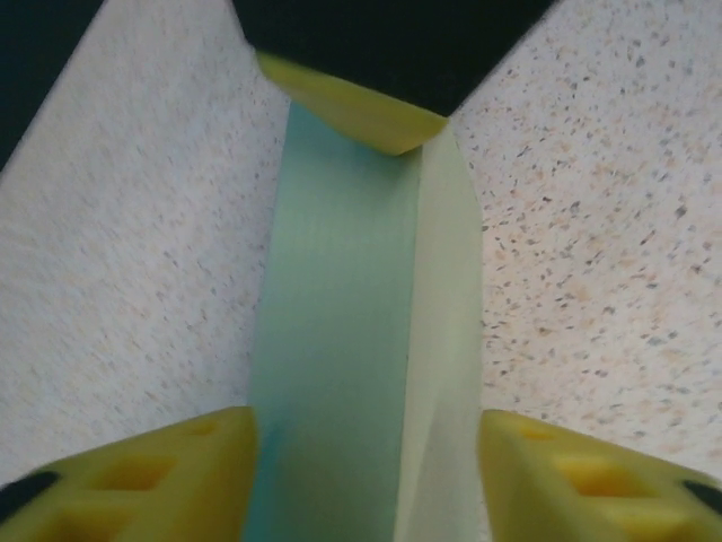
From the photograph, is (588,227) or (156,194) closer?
(588,227)

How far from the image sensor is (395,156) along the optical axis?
0.331ft

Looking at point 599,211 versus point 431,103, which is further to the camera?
point 599,211

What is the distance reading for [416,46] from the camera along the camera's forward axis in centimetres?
6.2

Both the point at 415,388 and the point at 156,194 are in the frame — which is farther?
the point at 156,194

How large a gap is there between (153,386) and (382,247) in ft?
0.71

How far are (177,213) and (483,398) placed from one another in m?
0.22

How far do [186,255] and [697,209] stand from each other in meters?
0.26

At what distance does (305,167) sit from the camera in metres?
0.11

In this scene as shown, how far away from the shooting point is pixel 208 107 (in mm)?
308

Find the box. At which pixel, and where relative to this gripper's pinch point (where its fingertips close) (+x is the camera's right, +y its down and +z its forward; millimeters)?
[361, 339], offset (-1, -20, 1)

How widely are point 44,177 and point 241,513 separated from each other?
16.16 inches

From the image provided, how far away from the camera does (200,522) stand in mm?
66

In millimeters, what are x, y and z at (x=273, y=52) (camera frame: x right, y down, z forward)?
(-14, -35, 71)

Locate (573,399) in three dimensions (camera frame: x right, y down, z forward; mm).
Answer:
(80, 48, 164)

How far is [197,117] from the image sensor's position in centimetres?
31.0

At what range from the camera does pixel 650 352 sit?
0.16 meters

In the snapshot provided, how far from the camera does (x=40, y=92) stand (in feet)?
1.36
